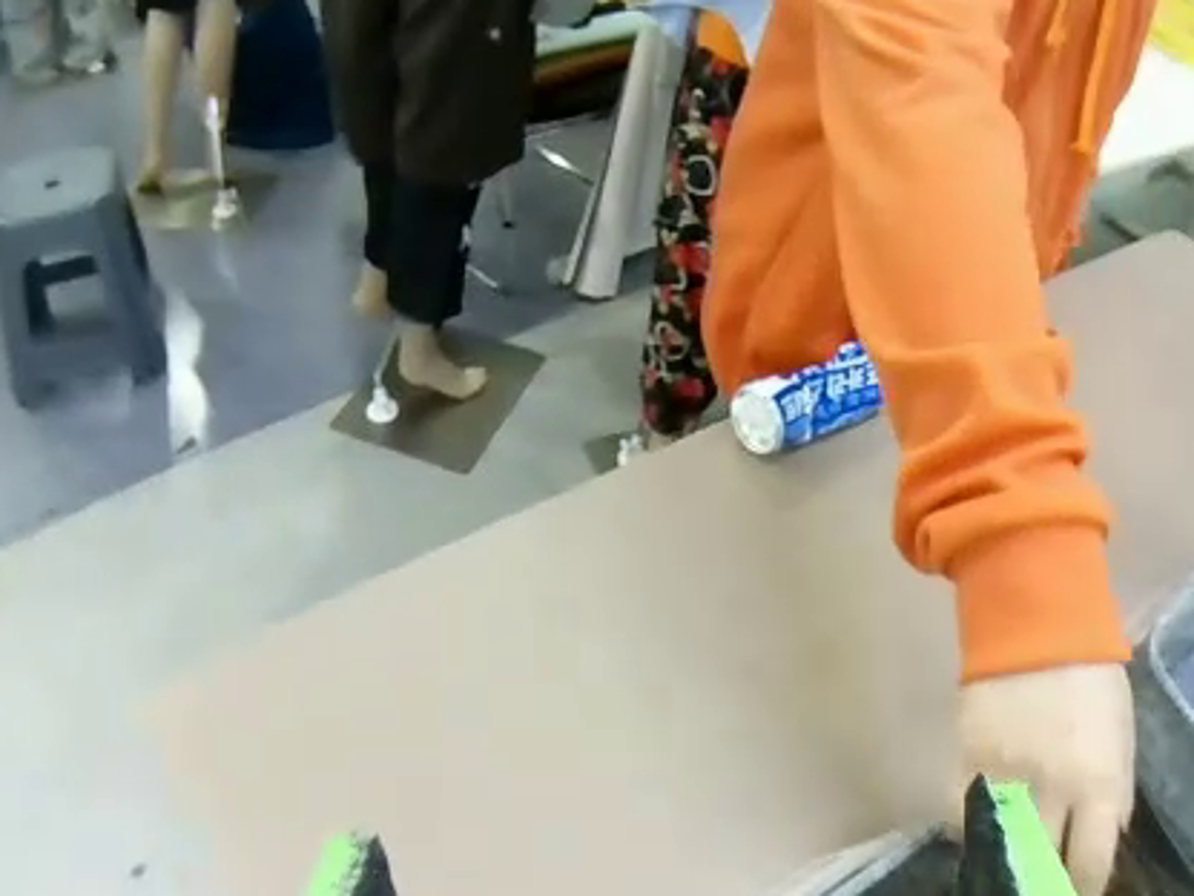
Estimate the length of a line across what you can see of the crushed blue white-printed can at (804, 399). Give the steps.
Real size ≈ 5.0 cm
Edge pixels: (794, 374), (820, 438)
Apparent size = √((820 − 794)² + (438 − 374)²) = 69 px
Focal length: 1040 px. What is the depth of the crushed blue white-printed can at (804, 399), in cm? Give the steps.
Depth = focal length × real size ÷ apparent size = 1040 × 5.0 ÷ 69 = 75.4 cm
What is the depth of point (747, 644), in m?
0.626
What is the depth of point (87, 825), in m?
1.336
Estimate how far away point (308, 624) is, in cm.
59.2
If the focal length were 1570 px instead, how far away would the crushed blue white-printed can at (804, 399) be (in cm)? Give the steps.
Depth = focal length × real size ÷ apparent size = 1570 × 5.0 ÷ 69 = 113.8 cm
